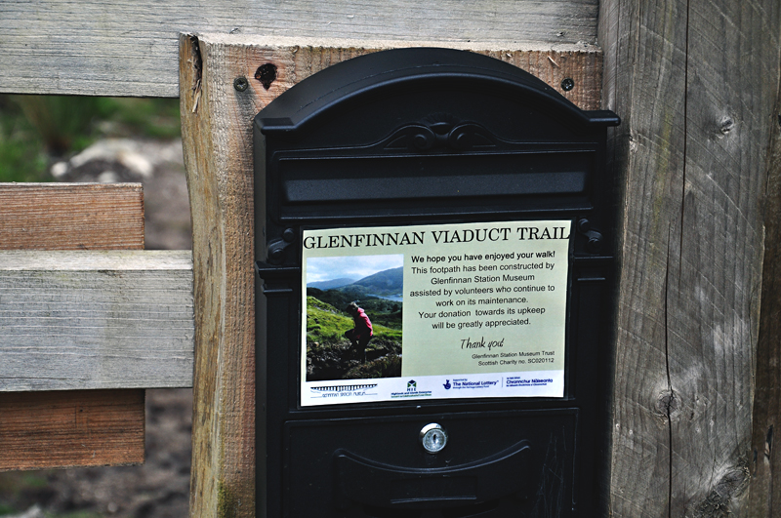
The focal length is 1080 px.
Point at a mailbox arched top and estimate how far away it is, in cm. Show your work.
Location: (415, 77)
Endpoints: (263, 112), (611, 112)
Size in the image = 611 - 263 = 348 px
Real size ~ 27.1 cm
Distance = focal length * real size / size in the image = 1080 * 27.1 / 348 = 84.1 cm
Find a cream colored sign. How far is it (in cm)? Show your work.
Location: (434, 312)
Endpoints: (302, 324), (565, 300)
Size in the image = sqrt((565 - 302)**2 + (324 - 300)**2) = 264 px
Real size ~ 21.1 cm
Distance = focal length * real size / size in the image = 1080 * 21.1 / 264 = 86.3 cm
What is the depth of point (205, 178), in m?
0.89
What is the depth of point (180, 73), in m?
0.90
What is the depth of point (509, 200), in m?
0.86
